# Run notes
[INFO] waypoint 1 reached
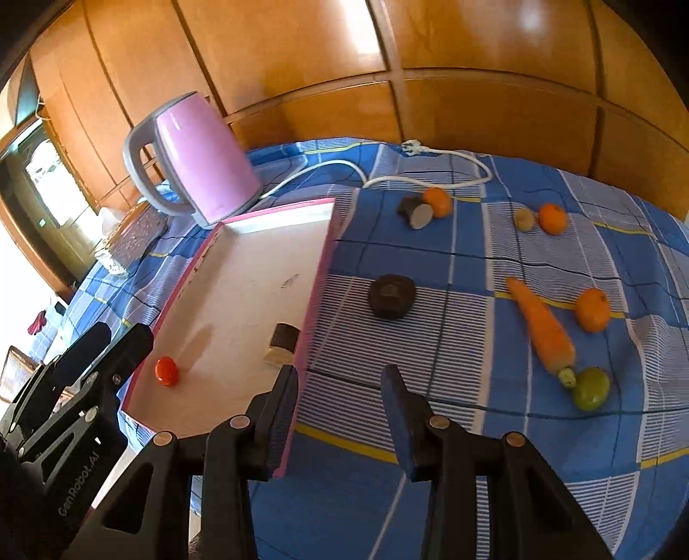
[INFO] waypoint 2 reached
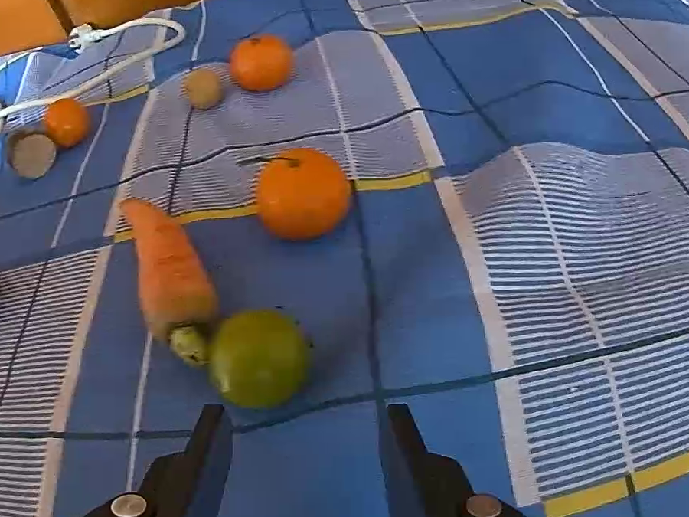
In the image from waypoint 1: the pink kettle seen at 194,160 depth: 32.1 centimetres.
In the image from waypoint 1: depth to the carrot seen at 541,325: 16.1 centimetres.
